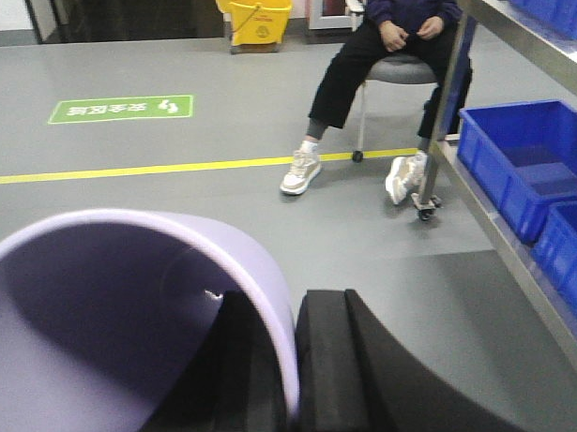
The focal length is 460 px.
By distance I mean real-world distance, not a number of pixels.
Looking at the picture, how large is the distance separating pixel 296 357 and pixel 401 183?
1875 mm

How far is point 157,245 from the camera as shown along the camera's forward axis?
0.505ft

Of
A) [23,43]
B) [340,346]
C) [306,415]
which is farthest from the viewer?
[23,43]

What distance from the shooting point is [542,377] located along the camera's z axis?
4.578ft

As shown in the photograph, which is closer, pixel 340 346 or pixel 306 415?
pixel 306 415

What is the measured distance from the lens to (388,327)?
1.518 metres

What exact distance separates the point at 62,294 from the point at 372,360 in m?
0.092

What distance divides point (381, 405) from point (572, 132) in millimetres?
1647

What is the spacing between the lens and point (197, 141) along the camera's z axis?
2383 millimetres

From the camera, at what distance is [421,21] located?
77.31 inches

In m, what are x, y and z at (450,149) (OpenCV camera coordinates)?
(0.552, -0.228, 1.579)

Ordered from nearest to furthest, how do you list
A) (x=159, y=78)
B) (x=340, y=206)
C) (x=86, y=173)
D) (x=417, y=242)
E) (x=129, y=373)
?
(x=129, y=373) < (x=417, y=242) < (x=340, y=206) < (x=86, y=173) < (x=159, y=78)

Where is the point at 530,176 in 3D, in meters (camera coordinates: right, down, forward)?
(0.753, -0.124, 1.453)

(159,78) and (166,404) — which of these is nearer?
(166,404)

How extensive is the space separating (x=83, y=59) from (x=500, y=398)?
125.14 inches

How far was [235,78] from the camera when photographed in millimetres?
2965

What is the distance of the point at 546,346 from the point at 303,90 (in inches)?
76.63

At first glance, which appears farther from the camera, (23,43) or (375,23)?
(23,43)

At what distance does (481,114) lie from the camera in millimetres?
1474

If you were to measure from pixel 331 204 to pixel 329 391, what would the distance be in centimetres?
191.6

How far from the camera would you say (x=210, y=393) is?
0.082 m

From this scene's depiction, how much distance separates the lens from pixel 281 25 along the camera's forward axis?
321.0 centimetres

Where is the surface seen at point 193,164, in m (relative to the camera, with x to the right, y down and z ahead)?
(-0.457, -0.249, 2.222)
